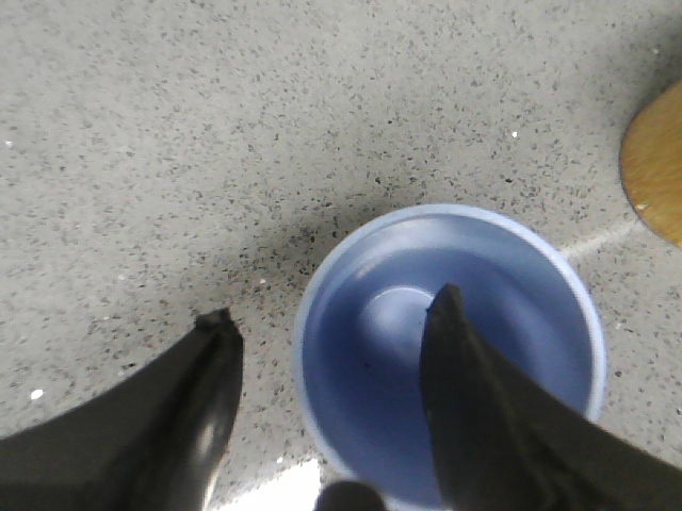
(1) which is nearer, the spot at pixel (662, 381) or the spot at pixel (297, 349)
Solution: spot at pixel (297, 349)
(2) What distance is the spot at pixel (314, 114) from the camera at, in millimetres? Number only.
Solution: 253
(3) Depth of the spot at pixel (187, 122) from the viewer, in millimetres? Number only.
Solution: 254
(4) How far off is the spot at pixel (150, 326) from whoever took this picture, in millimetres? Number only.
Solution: 236
